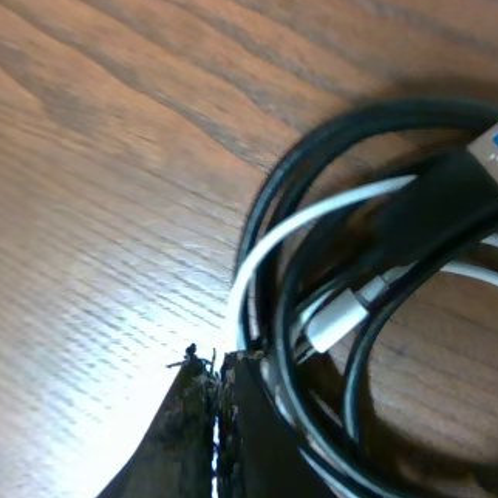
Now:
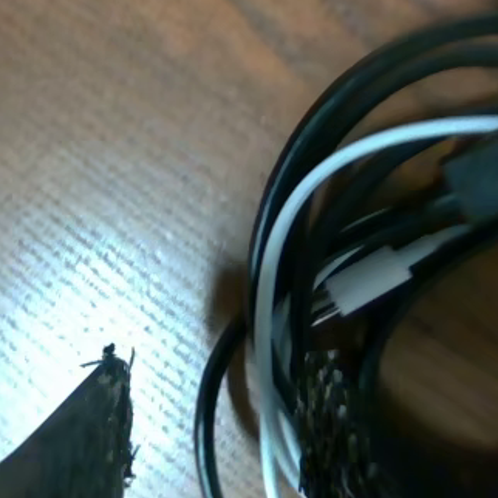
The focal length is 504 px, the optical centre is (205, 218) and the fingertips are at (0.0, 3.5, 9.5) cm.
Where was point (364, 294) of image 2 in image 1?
[335, 332]
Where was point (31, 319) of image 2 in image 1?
[83, 396]
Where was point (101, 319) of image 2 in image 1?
[138, 387]
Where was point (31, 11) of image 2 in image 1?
[42, 154]
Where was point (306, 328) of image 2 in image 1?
[294, 366]
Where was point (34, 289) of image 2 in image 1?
[81, 371]
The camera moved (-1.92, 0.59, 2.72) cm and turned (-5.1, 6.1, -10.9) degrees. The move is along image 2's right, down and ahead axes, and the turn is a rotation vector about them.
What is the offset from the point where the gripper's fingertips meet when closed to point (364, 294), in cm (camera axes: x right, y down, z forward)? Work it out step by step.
Match in image 1: (335, 332)
Lens distortion: small
Corrected for the turn = (335, 332) rotated by (5.1, -6.1, 10.9) degrees = (259, 301)
Shift in x = 259 − 364 = -105 px
Pixels from centre = 259 − 205 = 54 px
Depth = (focal length × move right − pixels from centre × move ahead) / shift = (504 × (-1.92) − 54 × 2.72) / (-105) = (-967.68 − 146.88) / (-105) = -1114.56 / (-105) = 10.6 cm
Right of the camera = (x − centre x) × depth / focal length = (364 − 205) × 10.6 / 504 = 3.3 cm
Down from the camera = (y − centre y) × depth / focal length = (294 − 218) × 10.6 / 504 = 1.6 cm
Offset = (right, down, depth) − fingertips = (3.3, 1.6, 10.6) − (0.0, 3.5, 9.5) = (3.3, -1.9, 1.1) cm
If I closed now, would that point be between the fingertips? no
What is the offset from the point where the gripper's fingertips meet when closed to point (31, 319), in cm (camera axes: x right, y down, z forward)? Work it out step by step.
Match in image 1: (83, 396)
Lens distortion: small
Corrected for the turn = (83, 396) rotated by (5.1, -6.1, 10.9) degrees = (1, 321)
Shift in x = 1 − 31 = -30 px
Pixels from centre = 1 − 205 = -204 px
Depth = (focal length × move right − pixels from centre × move ahead) / shift = (504 × (-1.92) − (-204) × 2.72) / (-30) = (-967.68 − (-554.88)) / (-30) = -412.8 / (-30) = 13.8 cm
Right of the camera = (x − centre x) × depth / focal length = (31 − 205) × 13.8 / 504 = -4.8 cm
Down from the camera = (y − centre y) × depth / focal length = (319 − 218) × 13.8 / 504 = 2.8 cm
Offset = (right, down, depth) − fingertips = (-4.8, 2.8, 13.8) − (0.0, 3.5, 9.5) = (-4.8, -0.7, 4.3) cm
If I closed now, would that point be between the fingertips? no
